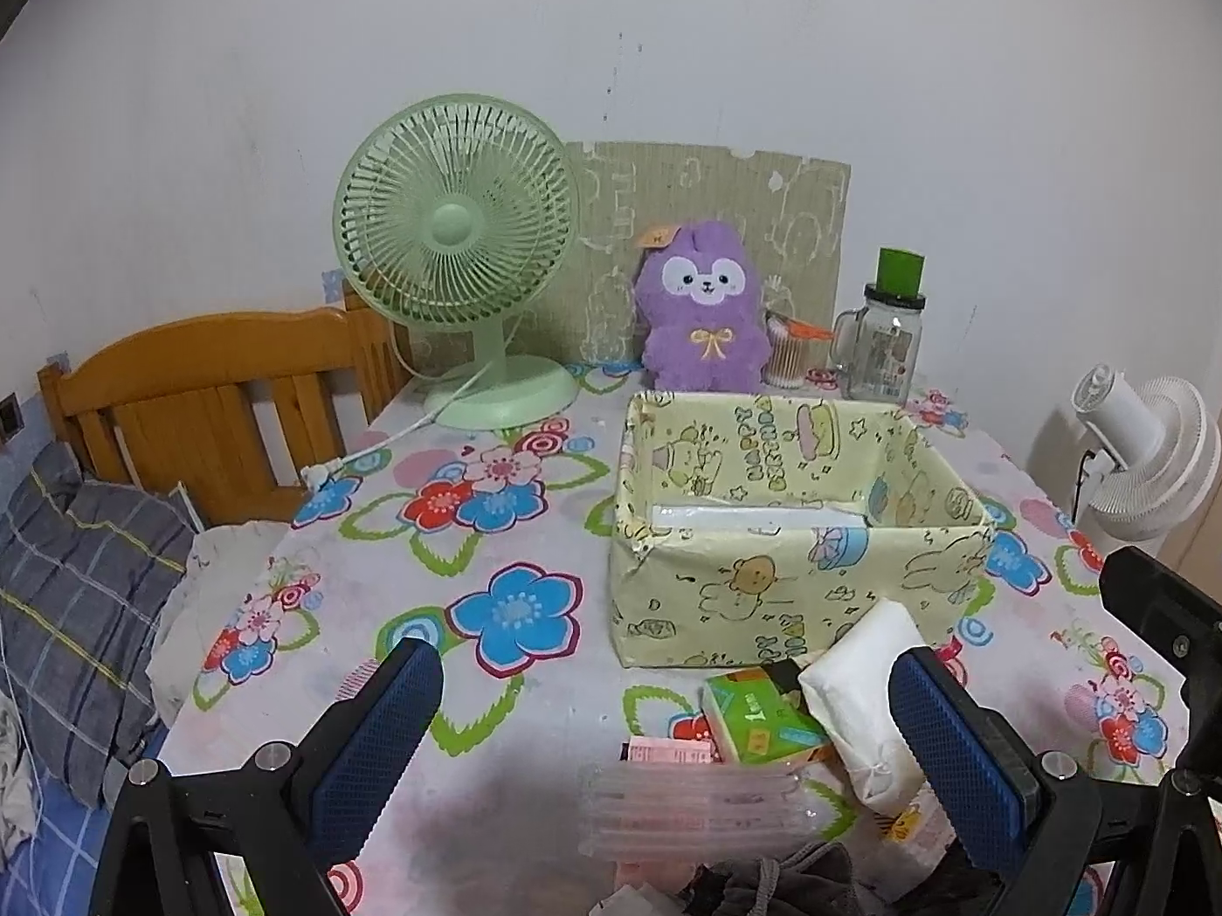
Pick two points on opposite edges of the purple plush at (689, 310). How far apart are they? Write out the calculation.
Physical size ≈ 12.9 cm
Opposite edges: (643, 316), (760, 303)
Size in the image = √((760 - 643)² + (316 - 303)²) = 118 px
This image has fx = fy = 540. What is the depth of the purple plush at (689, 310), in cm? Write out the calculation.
Distance from the camera = focal length × physical size / size in the image = 540 × 12.9 / 118 = 59.0 cm
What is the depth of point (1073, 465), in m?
0.82
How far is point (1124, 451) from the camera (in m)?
0.59
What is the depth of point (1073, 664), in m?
0.27
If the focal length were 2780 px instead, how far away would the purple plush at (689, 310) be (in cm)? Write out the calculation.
Distance from the camera = focal length × physical size / size in the image = 2780 × 12.9 / 118 = 303.9 cm
